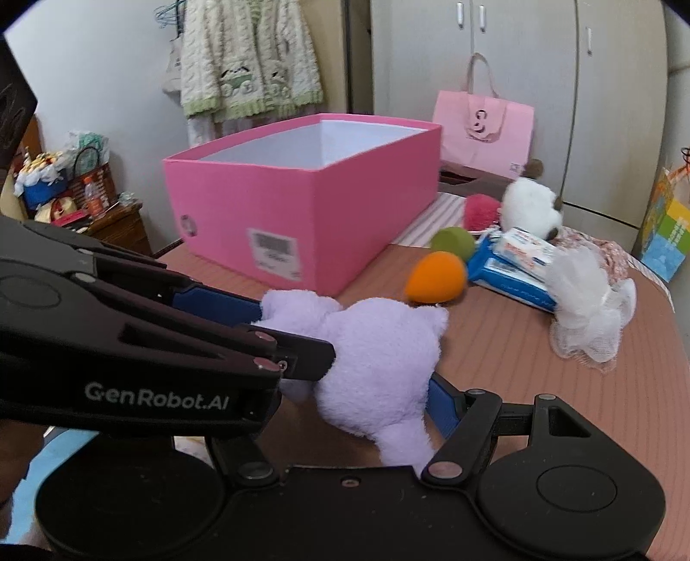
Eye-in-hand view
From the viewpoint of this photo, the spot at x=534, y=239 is 10.3 in away.
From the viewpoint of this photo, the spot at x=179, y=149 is 53.0 in away.
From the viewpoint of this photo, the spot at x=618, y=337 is 6.8 in away.
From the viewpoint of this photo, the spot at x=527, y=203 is 10.9 in away.
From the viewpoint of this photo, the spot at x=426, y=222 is 14.6 in away.
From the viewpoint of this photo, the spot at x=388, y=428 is 4.7 in away.
